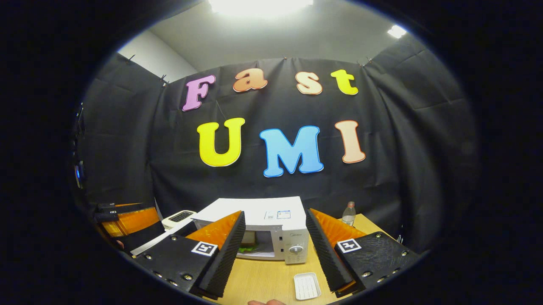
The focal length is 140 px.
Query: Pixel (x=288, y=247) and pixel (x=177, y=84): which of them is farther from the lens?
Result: Pixel (x=177, y=84)
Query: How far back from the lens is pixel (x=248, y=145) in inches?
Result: 29.3 inches
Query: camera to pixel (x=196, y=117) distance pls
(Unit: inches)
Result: 29.2 inches
